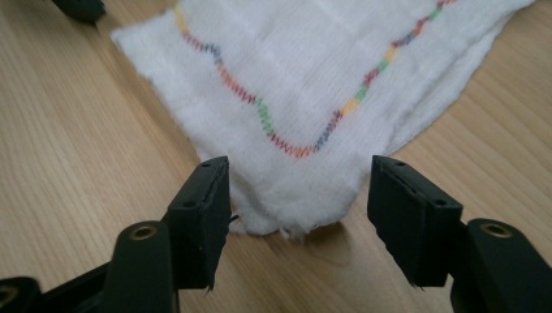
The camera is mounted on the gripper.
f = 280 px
The camera is separated from the spot at [68, 132] by 122 millimetres.
The range from the camera to the spot at [24, 249] is 102 millimetres.
From the lens, the spot at [477, 38] is about 175 millimetres away.
The estimated depth of the spot at [535, 102] from the camera is 161 millimetres.
